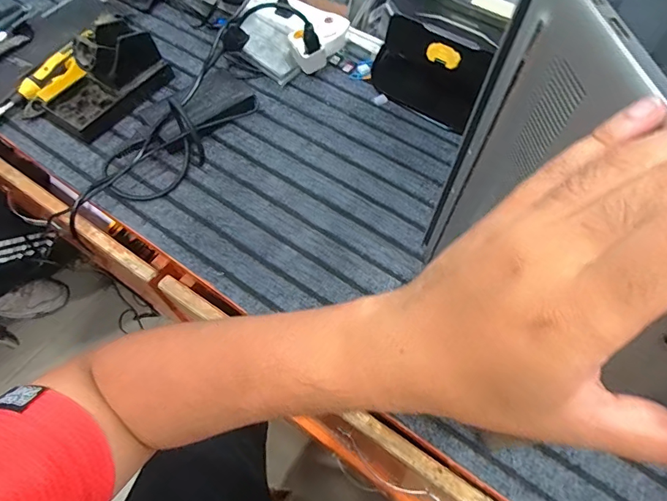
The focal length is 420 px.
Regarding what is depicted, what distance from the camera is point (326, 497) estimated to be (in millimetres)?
1025

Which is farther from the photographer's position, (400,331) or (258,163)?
(258,163)

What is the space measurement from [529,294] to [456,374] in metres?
0.045

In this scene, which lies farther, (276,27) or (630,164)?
(276,27)

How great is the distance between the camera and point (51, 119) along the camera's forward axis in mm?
585

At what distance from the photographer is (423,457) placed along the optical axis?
39.5cm

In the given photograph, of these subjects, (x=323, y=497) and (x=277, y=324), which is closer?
(x=277, y=324)

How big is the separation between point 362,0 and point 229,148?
0.319m

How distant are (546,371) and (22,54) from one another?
81.2 centimetres

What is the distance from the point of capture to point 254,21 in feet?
2.078

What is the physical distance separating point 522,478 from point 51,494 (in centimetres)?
36.5

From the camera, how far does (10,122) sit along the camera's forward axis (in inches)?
22.87

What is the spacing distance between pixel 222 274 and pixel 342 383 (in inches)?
12.30

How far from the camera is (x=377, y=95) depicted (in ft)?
1.983

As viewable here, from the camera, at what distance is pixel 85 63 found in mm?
542

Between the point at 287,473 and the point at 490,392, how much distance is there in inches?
41.44

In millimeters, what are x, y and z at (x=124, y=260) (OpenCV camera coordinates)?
(-239, 12, 483)

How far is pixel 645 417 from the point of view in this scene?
0.485 feet

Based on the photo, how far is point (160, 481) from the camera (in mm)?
594

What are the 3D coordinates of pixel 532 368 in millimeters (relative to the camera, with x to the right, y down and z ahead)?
(67, 40, 145)

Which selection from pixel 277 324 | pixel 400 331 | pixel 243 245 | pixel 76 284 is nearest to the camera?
pixel 400 331

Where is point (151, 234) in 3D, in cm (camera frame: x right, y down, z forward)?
(-21.4, -1.9, 49.8)

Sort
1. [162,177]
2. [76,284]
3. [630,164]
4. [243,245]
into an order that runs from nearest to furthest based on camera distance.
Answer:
[630,164]
[243,245]
[162,177]
[76,284]
